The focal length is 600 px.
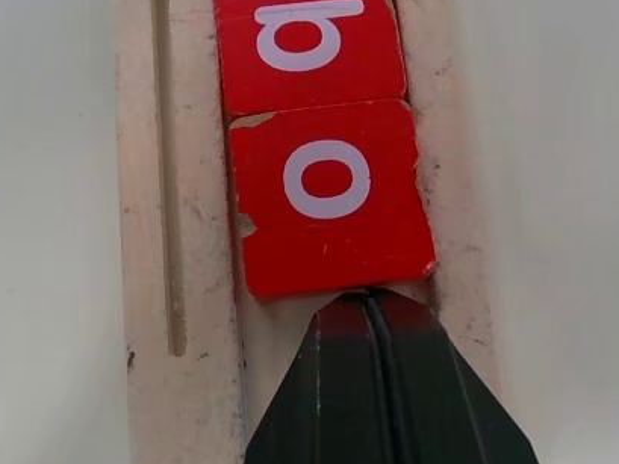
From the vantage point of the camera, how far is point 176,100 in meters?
0.114

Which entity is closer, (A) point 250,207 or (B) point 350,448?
(B) point 350,448

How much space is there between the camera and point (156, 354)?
0.100 metres

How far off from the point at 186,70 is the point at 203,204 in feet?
0.089

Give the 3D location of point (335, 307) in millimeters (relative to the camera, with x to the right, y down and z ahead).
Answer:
(4, 12, 92)

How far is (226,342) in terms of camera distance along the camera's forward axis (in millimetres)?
101

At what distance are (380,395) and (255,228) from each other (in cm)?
4.4

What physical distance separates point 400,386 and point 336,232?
3.9 centimetres

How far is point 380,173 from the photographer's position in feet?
0.339

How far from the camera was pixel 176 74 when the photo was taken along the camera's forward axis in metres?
0.115

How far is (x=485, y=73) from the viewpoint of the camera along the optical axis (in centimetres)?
11.9

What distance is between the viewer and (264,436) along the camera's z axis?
0.216 ft

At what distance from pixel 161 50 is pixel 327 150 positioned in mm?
40

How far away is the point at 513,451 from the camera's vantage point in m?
0.061

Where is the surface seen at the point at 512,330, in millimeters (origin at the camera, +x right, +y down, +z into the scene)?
(37, 18, 106)

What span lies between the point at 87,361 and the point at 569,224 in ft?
0.308

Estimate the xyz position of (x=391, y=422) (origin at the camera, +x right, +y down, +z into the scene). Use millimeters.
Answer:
(9, 20, 63)

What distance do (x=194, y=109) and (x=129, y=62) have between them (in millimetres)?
17

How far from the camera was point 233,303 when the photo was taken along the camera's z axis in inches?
4.06

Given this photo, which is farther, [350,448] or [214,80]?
[214,80]

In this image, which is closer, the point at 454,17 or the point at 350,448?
the point at 350,448
